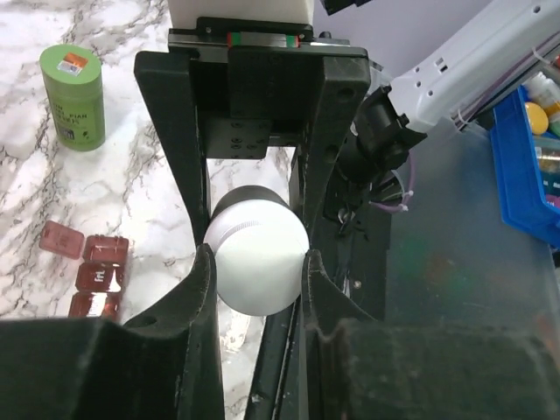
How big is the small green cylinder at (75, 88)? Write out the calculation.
Physical size ≈ 11.1 cm
Endpoints: (65, 44), (90, 149)
Apparent size = √((90 − 65)² + (149 − 44)²) = 108 px
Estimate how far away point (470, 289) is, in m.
0.54
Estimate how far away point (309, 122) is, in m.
0.17
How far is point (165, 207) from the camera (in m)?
0.40
